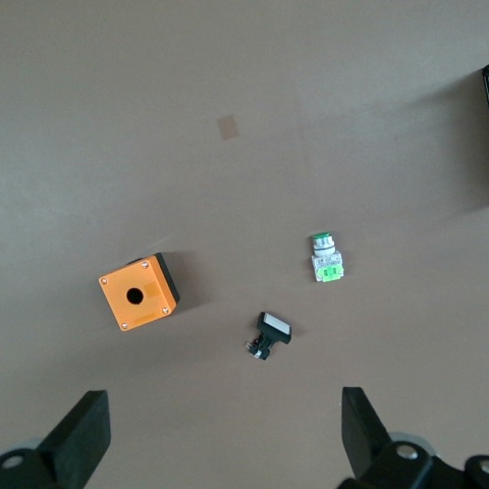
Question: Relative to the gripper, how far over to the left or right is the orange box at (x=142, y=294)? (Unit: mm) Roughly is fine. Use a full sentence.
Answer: Measured sideways from the fingers, the position of the orange box at (x=142, y=294) is 133 millimeters to the left.

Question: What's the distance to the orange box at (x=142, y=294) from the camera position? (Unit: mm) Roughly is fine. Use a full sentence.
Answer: The distance between the lens and the orange box at (x=142, y=294) is 509 millimeters.

